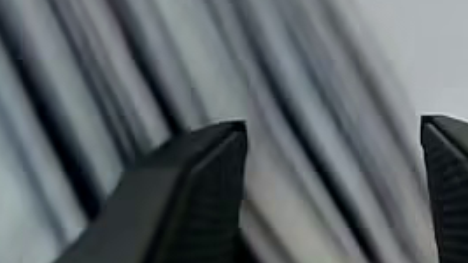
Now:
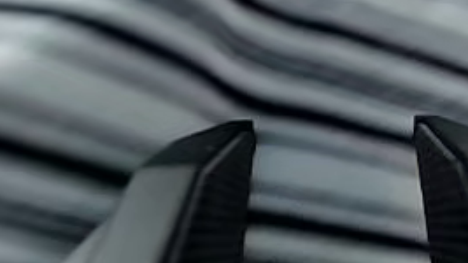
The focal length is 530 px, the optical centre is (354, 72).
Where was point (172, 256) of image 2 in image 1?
on the gripper
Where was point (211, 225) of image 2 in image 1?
on the gripper
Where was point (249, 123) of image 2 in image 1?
on the gripper
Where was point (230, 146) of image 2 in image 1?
on the gripper
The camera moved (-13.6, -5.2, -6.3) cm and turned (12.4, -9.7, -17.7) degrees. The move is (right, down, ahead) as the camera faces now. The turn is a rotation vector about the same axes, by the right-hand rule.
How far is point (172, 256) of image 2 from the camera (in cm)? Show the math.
Same point in image 1: it moves with the camera, so can't triangulate
Depth ~ 6.3 cm
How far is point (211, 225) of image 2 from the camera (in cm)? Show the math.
Same point in image 1: it moves with the camera, so can't triangulate
Depth ~ 7.4 cm
